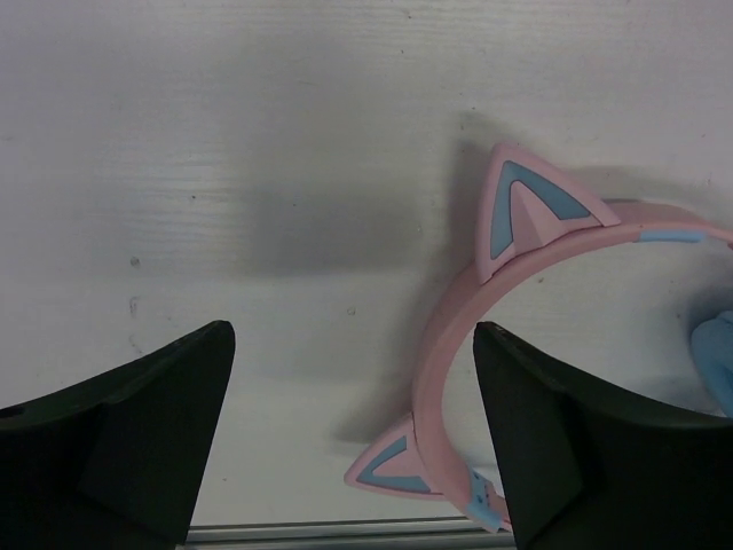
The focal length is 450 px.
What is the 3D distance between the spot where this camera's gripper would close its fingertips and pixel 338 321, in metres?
0.054

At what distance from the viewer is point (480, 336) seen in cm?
14.1

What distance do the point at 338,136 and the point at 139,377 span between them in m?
0.109

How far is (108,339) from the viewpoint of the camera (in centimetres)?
20.0

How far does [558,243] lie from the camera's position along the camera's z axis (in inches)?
6.23

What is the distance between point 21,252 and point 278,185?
0.109m

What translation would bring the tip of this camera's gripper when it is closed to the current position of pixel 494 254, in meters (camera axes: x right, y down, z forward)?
(0.052, -0.026, 0.015)

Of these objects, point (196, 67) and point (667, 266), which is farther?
point (667, 266)

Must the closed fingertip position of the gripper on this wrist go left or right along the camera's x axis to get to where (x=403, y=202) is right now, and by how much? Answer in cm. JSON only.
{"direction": "right", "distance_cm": 1.9}

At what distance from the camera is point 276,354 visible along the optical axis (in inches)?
8.21

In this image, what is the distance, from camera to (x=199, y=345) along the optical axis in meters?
0.123

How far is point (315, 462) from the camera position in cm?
24.2

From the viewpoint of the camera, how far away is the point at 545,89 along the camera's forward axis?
6.42 inches

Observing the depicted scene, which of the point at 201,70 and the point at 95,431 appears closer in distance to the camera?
the point at 95,431

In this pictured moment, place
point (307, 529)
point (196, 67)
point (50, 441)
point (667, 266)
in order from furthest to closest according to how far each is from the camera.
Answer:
point (307, 529) → point (667, 266) → point (196, 67) → point (50, 441)

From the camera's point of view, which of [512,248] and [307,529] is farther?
[307,529]

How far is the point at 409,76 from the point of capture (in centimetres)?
15.8

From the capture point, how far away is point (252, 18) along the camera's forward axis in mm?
148

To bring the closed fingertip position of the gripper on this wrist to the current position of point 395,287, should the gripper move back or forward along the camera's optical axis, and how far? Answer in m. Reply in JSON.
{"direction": "forward", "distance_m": 0.047}

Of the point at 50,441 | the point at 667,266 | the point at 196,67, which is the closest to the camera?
the point at 50,441

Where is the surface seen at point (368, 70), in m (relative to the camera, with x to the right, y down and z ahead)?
(-0.001, -0.074, 0.157)

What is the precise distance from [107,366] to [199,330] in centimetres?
10.6

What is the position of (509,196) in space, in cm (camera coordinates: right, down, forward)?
(4.9, -3.0, 15.7)

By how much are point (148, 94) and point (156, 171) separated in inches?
1.07

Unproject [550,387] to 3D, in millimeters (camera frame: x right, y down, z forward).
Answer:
(36, 21, 88)

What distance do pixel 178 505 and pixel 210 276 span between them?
0.331 feet
